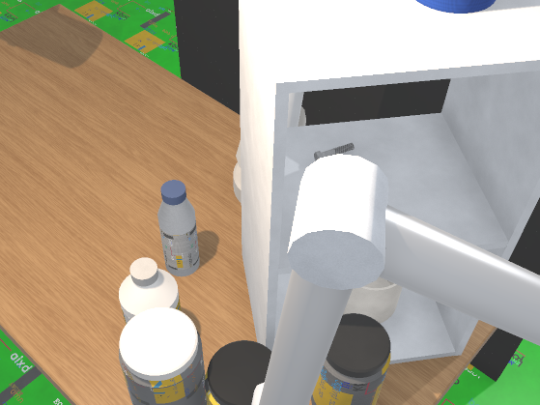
1. Between the spot at pixel 265,101 and the jar at pixel 234,388, what's closest to the camera?
spot at pixel 265,101
2. How far does the camera sit from the spot at pixel 75,130 (m)? Roughly is fine.
1.07
3. I'd like the distance from the camera to the bolt at pixel 333,151. (Unit: m) Roughly is fine.
0.71
4. Now determine: the spot at pixel 343,98 or the spot at pixel 270,318, which is farther from the camera?
spot at pixel 343,98
5. camera to the spot at pixel 335,347 distance pls
(Unit: m) Roughly is fine.
0.65
